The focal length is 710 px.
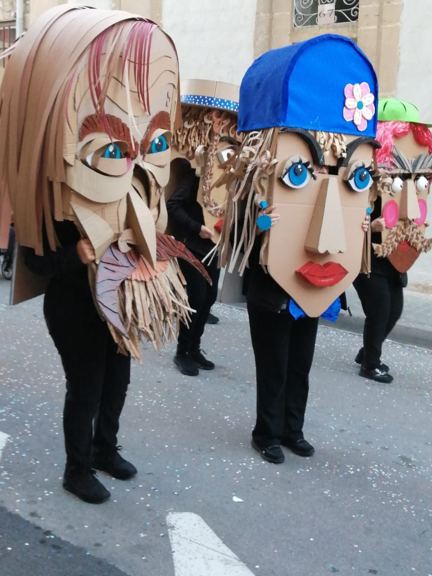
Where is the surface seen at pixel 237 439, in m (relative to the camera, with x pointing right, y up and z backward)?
(0.12, -0.82, -3.90)

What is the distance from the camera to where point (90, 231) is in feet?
8.83

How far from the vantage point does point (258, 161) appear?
329cm

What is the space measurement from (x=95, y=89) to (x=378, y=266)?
2.85m

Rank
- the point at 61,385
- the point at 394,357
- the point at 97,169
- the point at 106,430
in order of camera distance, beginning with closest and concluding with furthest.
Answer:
1. the point at 97,169
2. the point at 106,430
3. the point at 61,385
4. the point at 394,357

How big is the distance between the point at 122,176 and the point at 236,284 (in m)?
1.21

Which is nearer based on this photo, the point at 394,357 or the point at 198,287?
the point at 198,287

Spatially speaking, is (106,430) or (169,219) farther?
(169,219)

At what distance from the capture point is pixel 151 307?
290 centimetres

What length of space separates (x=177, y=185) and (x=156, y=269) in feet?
6.82

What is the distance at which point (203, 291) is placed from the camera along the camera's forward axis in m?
5.03

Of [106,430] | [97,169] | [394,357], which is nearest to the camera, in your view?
[97,169]

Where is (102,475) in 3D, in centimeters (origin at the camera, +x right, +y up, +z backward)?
(-53, -87, -336)

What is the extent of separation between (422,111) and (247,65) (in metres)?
2.62

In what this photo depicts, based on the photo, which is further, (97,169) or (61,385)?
(61,385)

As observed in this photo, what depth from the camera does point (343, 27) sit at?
883cm

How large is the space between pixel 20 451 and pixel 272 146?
6.36ft

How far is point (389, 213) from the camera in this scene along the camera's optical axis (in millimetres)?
4688

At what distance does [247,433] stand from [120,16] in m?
2.32

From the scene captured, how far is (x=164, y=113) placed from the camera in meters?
2.91

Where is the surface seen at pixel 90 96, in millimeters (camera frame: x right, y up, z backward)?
(-468, 716, -2638)

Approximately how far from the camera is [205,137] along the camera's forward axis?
4.84m

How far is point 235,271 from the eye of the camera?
3689 mm
